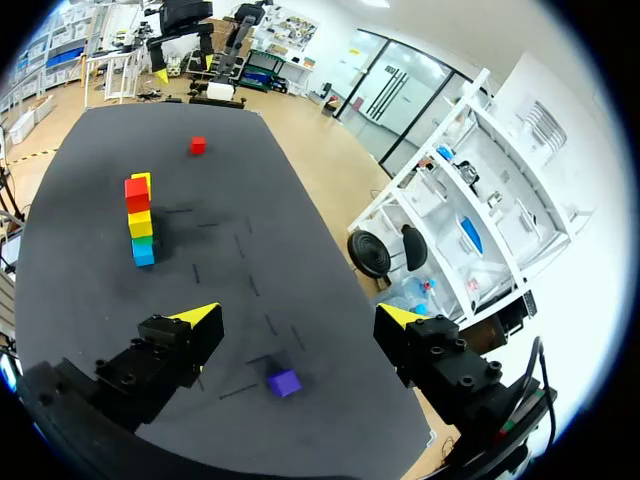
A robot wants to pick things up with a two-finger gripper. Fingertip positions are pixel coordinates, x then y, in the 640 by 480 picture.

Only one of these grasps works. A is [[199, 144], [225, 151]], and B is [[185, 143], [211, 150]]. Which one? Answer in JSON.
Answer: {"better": "B", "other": "finger_hits_object"}

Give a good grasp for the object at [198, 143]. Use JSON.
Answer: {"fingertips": [[186, 149], [206, 147]]}

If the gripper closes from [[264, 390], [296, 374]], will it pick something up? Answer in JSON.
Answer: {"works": true}

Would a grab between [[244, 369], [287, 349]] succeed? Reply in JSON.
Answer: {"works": false, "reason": "misses"}

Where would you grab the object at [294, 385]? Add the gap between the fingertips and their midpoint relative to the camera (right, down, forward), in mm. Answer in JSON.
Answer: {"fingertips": [[274, 356], [288, 407]], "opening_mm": 82, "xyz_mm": [-35, 204, 235]}

